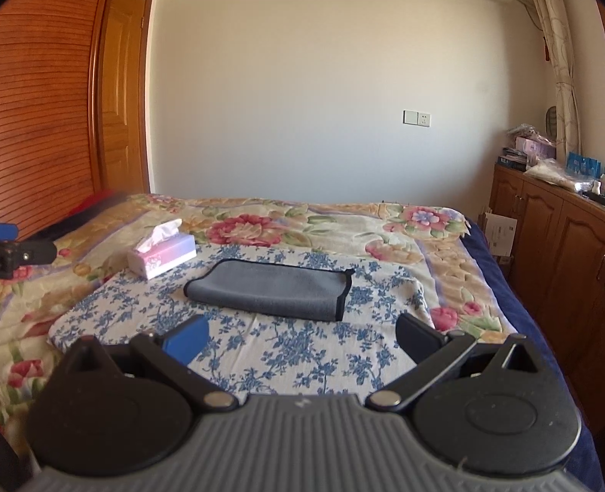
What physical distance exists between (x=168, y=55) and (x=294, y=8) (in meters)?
0.872

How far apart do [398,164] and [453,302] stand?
1.182 metres

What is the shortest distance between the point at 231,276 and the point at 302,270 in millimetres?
136

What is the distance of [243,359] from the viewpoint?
13.20 inches

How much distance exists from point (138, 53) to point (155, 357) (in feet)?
6.931

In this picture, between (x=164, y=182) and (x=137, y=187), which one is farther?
(x=164, y=182)

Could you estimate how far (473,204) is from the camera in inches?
58.13

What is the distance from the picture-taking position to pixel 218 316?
412 millimetres

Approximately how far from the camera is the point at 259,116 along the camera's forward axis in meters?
1.526

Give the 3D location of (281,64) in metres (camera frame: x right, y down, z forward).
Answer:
(-0.119, -1.036, 1.375)

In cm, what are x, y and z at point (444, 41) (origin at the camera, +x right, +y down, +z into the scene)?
(79.9, -116.1, 114.1)

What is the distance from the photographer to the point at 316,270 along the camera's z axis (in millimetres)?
547

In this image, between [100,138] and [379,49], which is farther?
[379,49]

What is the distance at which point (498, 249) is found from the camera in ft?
3.970

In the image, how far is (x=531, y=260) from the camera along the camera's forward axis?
96.5 centimetres

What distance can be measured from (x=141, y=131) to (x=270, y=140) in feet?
3.023

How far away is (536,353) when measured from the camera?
6.2 cm

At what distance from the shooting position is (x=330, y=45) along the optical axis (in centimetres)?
128.9

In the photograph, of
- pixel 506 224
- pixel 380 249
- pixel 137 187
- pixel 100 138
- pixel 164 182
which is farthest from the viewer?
pixel 164 182

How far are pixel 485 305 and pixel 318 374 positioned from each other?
0.381 metres

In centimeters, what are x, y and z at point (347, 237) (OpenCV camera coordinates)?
(12.2, -2.4, 76.5)

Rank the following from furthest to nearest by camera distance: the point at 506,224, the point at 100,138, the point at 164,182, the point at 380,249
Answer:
the point at 164,182 → the point at 506,224 → the point at 100,138 → the point at 380,249

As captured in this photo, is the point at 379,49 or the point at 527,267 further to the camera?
the point at 379,49
